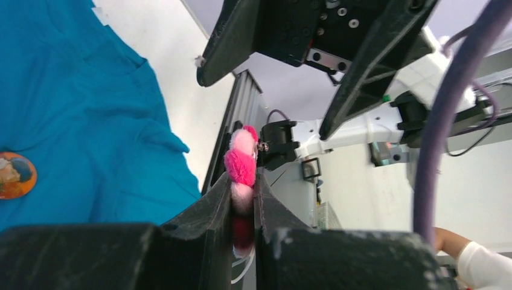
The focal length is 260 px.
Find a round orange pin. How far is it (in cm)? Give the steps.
Pixel: (18, 174)
Edge pixels: (18, 154), (18, 197)
Span in pixels = 197 - 154 = 43 px
Real span ~ 4.0 cm
Depth = focal length * real span / span in pixels = 260 * 4.0 / 43 = 24.2 cm
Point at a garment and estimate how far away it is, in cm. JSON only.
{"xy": [84, 120], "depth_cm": 30.1}
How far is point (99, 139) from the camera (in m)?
0.317
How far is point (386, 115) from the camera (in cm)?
47.4
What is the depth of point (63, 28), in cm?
31.3
